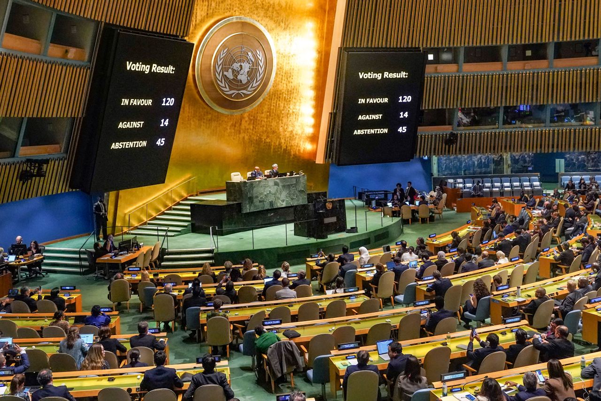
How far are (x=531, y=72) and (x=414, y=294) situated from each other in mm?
15173

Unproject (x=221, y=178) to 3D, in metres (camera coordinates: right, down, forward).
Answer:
(-2.90, -0.80, 23.72)

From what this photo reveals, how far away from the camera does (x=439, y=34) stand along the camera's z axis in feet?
75.8

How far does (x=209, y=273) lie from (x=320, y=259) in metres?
3.14

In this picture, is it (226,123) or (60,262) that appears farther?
(226,123)

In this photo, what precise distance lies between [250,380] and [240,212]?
10388 mm

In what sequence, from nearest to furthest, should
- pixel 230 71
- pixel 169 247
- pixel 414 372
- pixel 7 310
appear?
pixel 414 372 → pixel 7 310 → pixel 169 247 → pixel 230 71

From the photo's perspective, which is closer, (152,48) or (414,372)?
(414,372)

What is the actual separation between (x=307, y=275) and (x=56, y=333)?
23.2 feet

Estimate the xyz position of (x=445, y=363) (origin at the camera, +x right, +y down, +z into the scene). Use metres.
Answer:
(1.96, 2.19, 8.68)

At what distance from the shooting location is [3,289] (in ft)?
50.9

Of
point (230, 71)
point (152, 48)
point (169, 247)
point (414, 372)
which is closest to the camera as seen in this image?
point (414, 372)

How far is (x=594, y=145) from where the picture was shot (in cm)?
2534

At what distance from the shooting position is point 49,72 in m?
15.5

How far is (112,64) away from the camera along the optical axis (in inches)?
579

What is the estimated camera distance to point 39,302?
39.3 feet

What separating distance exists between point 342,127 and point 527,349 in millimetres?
12231

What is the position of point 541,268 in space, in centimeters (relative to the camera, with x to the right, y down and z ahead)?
(561, 158, 1498)

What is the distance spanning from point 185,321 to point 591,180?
20848 millimetres

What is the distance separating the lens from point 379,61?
1947 centimetres

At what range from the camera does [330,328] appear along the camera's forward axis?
10016 mm

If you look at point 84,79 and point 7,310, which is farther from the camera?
point 84,79

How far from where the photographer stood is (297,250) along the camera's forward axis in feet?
60.4
